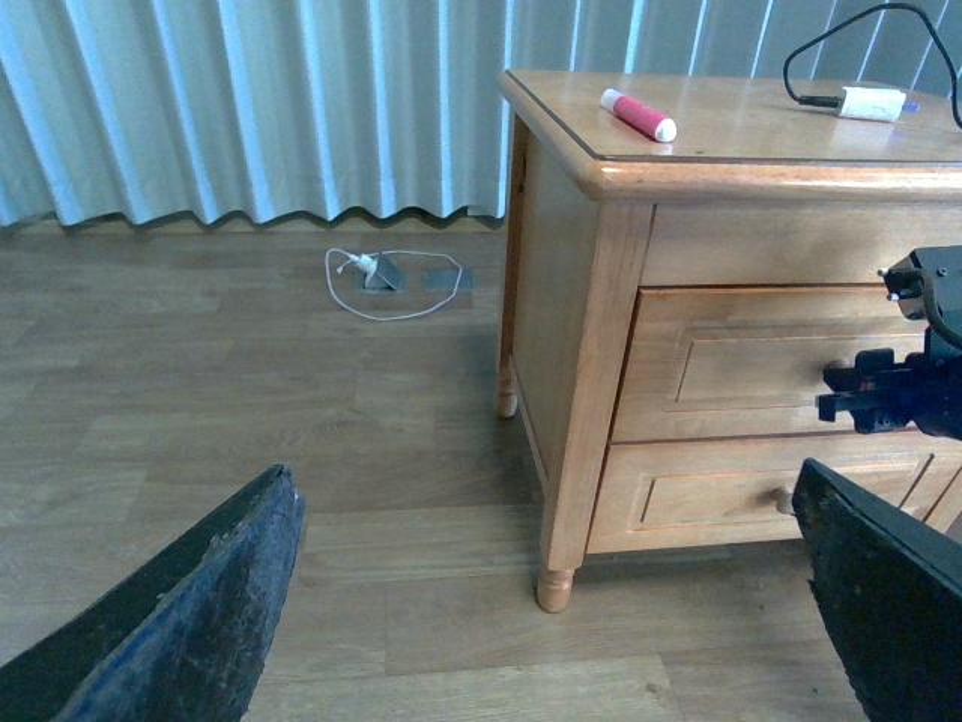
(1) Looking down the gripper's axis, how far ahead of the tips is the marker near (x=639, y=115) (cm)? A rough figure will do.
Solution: It's 40 centimeters.
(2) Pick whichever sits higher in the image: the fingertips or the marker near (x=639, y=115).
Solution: The marker near (x=639, y=115) is higher in the image.
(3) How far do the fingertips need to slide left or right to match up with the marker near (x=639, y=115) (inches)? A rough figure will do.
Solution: For the marker near (x=639, y=115): 4 inches right.
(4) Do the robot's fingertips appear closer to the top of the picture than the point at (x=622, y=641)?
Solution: Yes.
